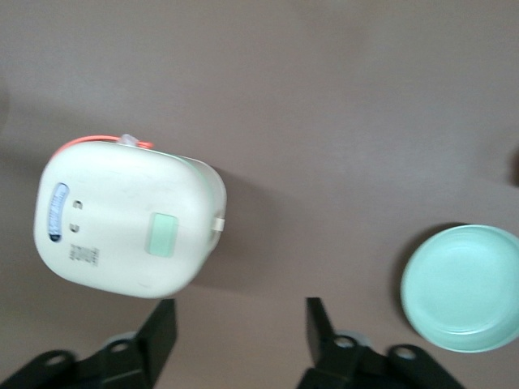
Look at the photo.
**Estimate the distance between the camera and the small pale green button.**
approx. 32.0cm

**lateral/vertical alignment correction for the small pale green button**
left 9.2cm; up 0.2cm

